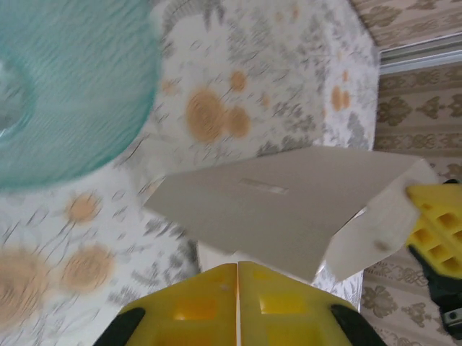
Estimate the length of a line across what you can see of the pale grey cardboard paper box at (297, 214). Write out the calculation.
True size ≈ 16.9 cm
Edge pixels: (161, 214), (418, 214)
Apparent size = 418 - 161 = 257 px
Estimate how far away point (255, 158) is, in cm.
28.7
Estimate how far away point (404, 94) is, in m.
0.625
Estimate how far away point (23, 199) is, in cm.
14.6
